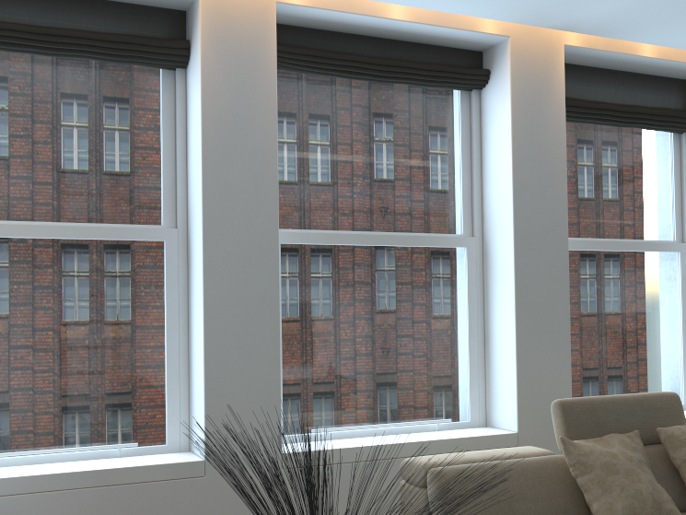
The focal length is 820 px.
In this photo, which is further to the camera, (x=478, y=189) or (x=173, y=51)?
(x=478, y=189)

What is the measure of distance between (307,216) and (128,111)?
1.12 metres

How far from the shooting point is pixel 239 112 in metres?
4.17

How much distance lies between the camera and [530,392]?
15.6ft

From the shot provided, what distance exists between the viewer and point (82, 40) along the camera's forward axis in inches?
162

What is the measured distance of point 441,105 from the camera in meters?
5.08

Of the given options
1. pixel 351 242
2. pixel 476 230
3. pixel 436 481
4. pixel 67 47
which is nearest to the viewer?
pixel 436 481

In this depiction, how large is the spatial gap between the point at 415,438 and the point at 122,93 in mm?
2446

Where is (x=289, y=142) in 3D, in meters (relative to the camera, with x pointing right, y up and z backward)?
(-0.30, 0.65, -4.66)

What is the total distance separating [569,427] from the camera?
12.9ft

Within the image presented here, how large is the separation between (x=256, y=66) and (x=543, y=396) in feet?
8.16

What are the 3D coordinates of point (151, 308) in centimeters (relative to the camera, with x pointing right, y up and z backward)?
(-100, -26, -426)

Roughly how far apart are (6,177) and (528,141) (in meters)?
2.88

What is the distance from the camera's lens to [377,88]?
4.91 metres

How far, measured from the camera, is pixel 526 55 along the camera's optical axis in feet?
16.1

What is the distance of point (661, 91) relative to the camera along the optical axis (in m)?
5.69

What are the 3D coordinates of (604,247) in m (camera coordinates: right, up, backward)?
(1.75, 0.07, -5.46)

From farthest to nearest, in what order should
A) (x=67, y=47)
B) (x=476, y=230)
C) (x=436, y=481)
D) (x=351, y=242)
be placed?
(x=476, y=230), (x=351, y=242), (x=67, y=47), (x=436, y=481)

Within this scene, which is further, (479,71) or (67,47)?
(479,71)

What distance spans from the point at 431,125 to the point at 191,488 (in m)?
2.57

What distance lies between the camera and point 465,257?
5.03m

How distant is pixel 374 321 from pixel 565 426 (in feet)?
4.27

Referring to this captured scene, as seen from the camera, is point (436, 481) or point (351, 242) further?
point (351, 242)
